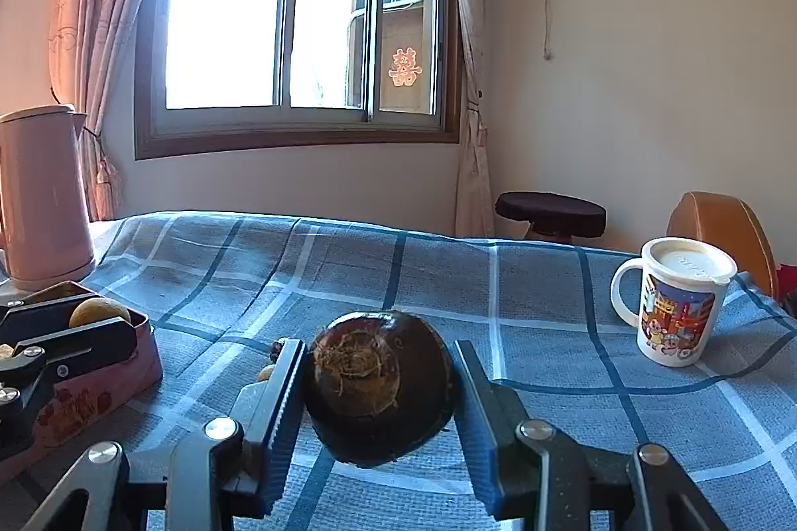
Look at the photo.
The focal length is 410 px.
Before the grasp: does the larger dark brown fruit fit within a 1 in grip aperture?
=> No
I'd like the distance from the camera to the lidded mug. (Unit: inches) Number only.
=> 10.5
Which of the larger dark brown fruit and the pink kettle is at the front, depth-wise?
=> larger dark brown fruit
